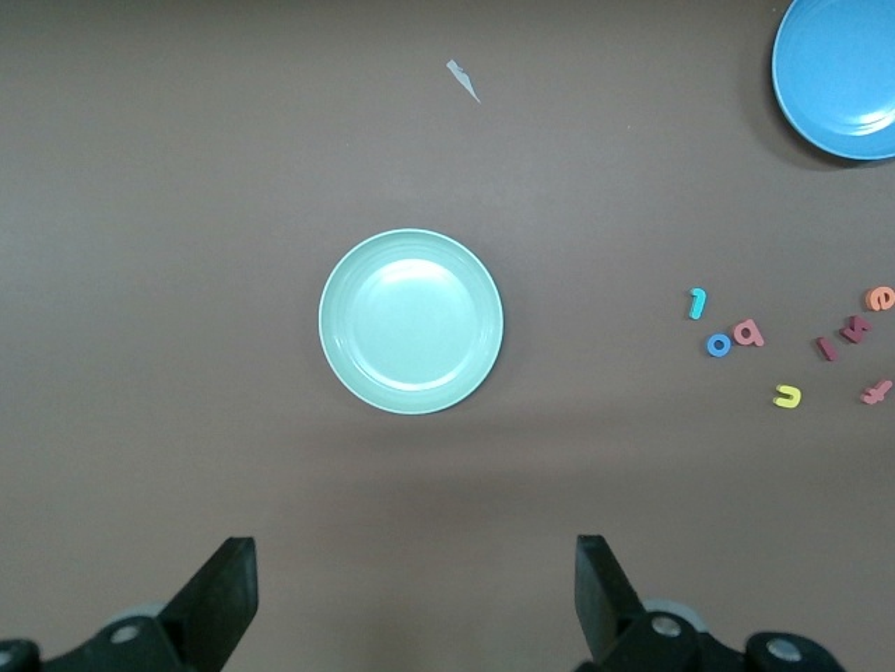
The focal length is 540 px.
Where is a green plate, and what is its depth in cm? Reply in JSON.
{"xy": [409, 322], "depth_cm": 59.7}
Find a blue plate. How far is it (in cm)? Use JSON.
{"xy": [839, 72], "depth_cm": 55.0}
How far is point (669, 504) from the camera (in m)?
0.606
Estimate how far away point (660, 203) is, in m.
0.577
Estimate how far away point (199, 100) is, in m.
0.592
